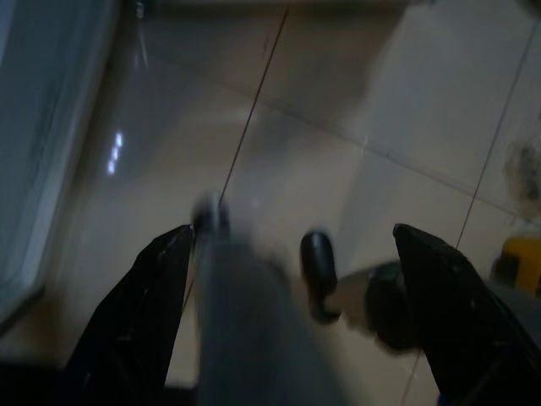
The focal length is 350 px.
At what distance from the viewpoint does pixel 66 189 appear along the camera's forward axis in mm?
541

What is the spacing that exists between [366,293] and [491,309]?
377mm

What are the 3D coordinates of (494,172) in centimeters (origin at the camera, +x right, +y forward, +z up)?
(51.4, 79.7, 6.8)

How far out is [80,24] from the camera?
0.462 meters

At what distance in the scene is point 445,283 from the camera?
0.270ft

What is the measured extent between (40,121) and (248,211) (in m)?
0.356

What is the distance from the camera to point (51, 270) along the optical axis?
1.876ft

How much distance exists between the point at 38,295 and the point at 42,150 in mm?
258

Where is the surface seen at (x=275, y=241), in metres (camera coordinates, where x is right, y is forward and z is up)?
(0.004, 0.671, -0.078)

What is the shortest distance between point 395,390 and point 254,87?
0.738 metres

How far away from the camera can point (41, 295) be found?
572mm

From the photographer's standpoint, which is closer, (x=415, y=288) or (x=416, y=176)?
(x=415, y=288)

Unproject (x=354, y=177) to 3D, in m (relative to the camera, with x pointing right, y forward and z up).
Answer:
(0.166, 0.707, 0.050)

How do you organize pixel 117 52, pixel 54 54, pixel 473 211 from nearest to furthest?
pixel 54 54 < pixel 117 52 < pixel 473 211

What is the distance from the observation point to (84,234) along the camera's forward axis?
574 mm

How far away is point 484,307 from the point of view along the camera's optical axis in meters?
0.073

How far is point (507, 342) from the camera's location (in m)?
0.066

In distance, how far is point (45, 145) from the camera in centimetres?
45.2

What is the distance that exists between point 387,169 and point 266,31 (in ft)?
1.202

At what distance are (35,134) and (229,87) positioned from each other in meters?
0.330

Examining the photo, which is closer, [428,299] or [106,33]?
[428,299]

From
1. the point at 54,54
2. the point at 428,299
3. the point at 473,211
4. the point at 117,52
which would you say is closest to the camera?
the point at 428,299
